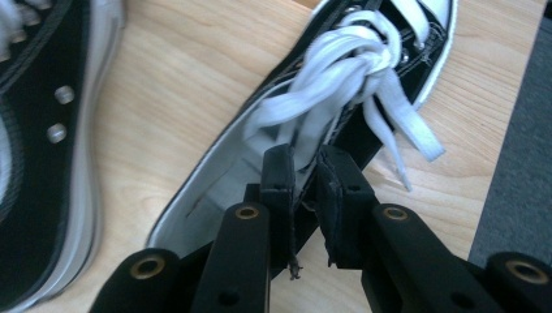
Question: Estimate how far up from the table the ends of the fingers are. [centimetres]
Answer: Approx. 7.3 centimeters

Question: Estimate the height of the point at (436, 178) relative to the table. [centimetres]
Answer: Approx. 0.0 centimeters

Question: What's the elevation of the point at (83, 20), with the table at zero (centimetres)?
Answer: Approx. 3.5 centimeters

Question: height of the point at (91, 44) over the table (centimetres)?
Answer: Approx. 2.8 centimeters

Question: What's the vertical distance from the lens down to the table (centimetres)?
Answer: Approx. 18.2 centimeters

